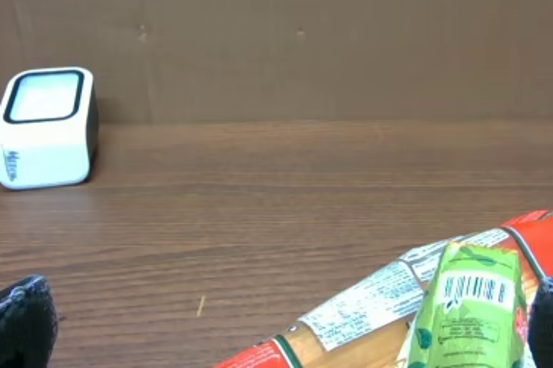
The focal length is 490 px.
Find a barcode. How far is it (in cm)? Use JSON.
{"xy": [467, 285], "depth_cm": 23.9}
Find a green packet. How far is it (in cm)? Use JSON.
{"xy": [470, 321], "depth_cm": 22.0}
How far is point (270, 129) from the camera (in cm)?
62.1
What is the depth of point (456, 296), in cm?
23.7
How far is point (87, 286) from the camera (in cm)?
36.7
